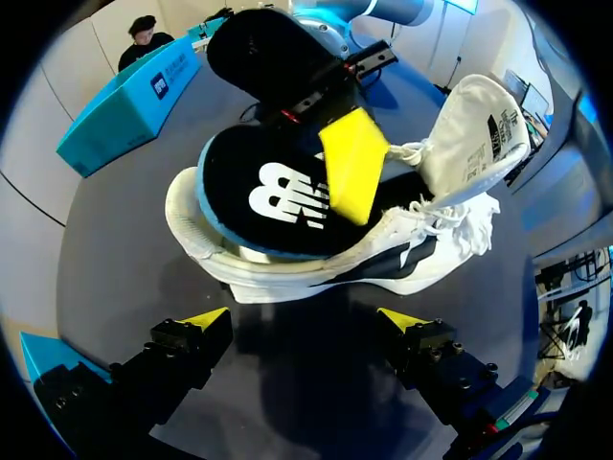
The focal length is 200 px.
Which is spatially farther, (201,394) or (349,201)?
(201,394)

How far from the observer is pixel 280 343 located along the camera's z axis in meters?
0.164

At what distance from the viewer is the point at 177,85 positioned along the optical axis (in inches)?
12.25

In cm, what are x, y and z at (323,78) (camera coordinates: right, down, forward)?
(1.1, -9.6, 9.7)

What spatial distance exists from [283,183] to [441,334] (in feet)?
0.292

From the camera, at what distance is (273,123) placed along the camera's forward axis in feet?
0.425

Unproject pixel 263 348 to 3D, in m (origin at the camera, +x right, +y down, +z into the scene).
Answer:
(-0.037, 0.104, 0.162)

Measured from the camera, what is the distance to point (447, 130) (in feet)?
0.274

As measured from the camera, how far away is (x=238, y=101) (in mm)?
294

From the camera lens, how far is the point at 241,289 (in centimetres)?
15.9

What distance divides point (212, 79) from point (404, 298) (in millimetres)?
582

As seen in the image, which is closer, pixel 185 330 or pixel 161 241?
pixel 185 330

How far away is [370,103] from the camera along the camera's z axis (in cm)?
28.3

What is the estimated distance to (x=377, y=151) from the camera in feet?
0.242

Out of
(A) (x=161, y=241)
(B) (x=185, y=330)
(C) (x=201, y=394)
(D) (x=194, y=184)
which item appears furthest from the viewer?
(A) (x=161, y=241)

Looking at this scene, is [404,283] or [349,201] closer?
[349,201]

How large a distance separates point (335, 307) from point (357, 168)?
0.453 ft

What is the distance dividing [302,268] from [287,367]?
11.7cm

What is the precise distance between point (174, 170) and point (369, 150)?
0.913 ft

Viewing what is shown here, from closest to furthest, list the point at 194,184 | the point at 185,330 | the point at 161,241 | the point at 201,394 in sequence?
the point at 185,330
the point at 194,184
the point at 201,394
the point at 161,241

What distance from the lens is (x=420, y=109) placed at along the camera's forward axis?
284 millimetres

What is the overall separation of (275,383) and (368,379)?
3.41 inches

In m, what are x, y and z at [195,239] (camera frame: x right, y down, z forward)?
(-0.053, 0.002, 0.089)
